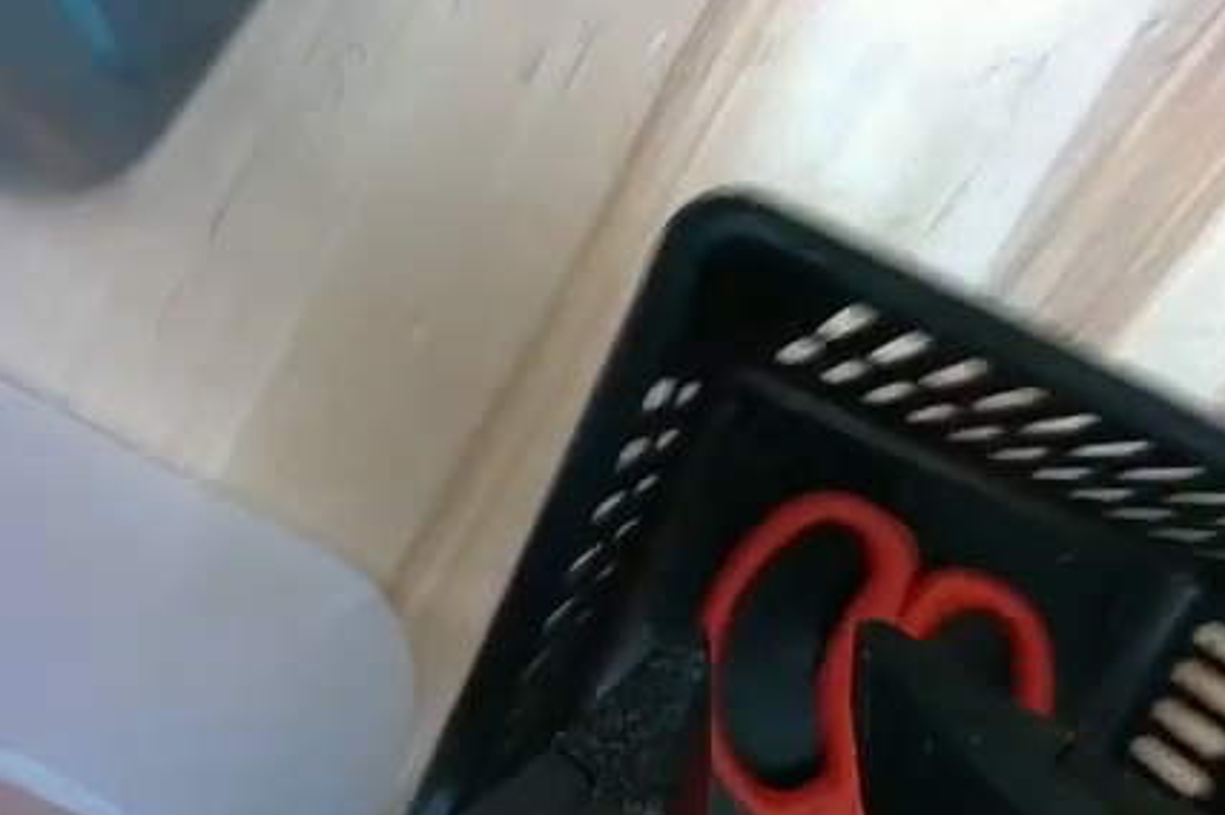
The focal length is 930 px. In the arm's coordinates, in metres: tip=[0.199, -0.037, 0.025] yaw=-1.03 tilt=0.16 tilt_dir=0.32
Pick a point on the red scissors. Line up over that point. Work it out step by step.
Red scissors: at (824, 561)
Spot straight below the gripper: (754, 577)
Offset right in the picture ≈ 0.011 m
Offset up in the picture ≈ 0.003 m
Picture right, in the arm's axes = (cos(yaw), sin(yaw)) = (cos(-1.03), sin(-1.03)) = (0.515, -0.857)
Picture up, in the arm's axes = (-sin(yaw), cos(yaw)) = (0.857, 0.515)
Move = offset right × picture right + offset up × picture up = 0.011 × (0.515, -0.857) + 0.003 × (0.857, 0.515) = (0.008, -0.008) m
Target = tip + move = (0.199, -0.037) + (0.008, -0.008) = (0.207, -0.045) m
Length of the move = √(0.008² + (-0.008)²) = 0.011 m
Already lined up (within 0.02 m)? 0.011 < 0.02, so yes
